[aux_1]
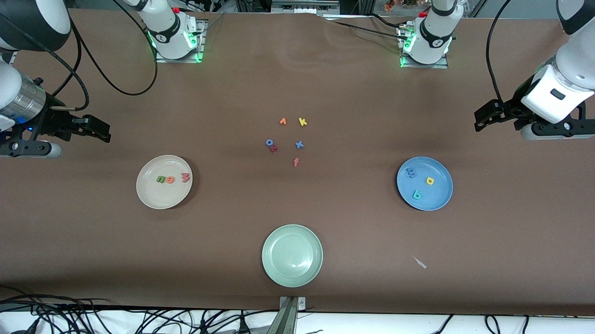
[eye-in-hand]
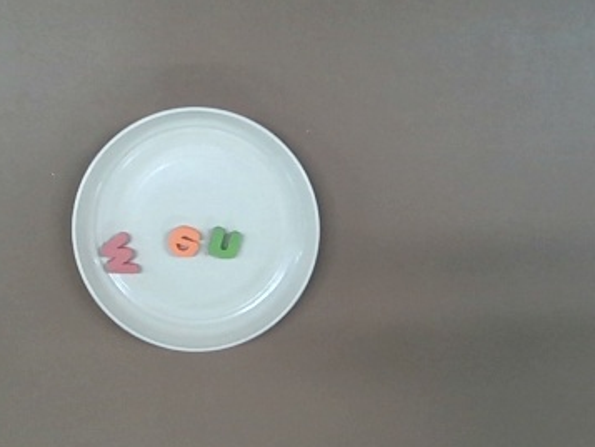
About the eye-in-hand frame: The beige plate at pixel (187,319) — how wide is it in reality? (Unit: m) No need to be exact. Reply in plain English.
To fit around the beige plate at pixel (187,319), the fingers should spread 0.20 metres.
